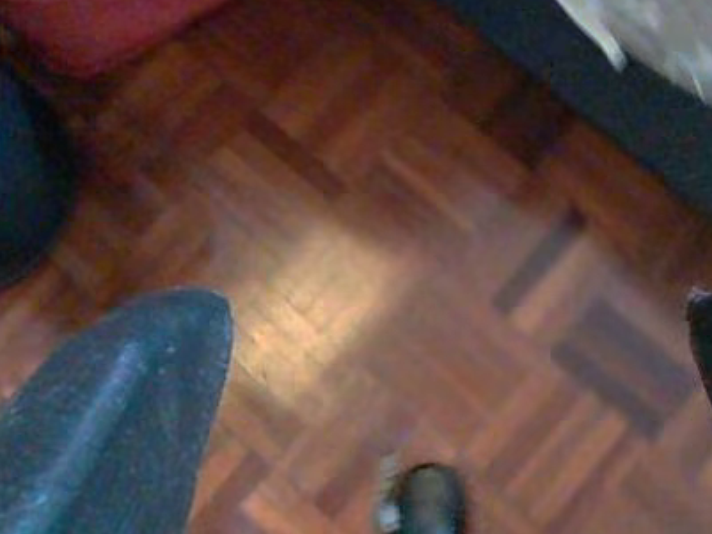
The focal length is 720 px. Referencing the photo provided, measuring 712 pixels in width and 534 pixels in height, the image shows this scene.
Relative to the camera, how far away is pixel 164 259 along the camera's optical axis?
75.0cm

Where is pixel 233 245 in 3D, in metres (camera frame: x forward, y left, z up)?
(0.735, 0.120, 0.021)

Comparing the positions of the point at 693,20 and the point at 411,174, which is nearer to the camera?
the point at 693,20

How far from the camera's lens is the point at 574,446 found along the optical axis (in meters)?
0.637

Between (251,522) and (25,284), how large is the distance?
333 mm

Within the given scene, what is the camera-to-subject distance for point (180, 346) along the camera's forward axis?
8.4cm

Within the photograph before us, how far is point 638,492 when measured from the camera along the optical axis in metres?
0.618

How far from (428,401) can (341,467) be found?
100 mm

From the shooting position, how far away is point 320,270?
28.07 inches

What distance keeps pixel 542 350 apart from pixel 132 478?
0.621 m

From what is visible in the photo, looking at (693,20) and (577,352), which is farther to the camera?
(577,352)

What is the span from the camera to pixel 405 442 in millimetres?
666

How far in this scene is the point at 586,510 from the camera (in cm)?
62.5

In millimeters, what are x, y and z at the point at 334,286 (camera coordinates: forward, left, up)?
(707, 19, -19)

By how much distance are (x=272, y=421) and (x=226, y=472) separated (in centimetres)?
6.4

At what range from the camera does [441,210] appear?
701mm

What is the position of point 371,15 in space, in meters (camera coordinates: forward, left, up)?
(0.766, -0.018, 0.267)

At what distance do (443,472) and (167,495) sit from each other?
576mm

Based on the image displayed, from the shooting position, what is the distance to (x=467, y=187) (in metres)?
0.699

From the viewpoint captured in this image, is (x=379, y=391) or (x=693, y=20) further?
(x=379, y=391)
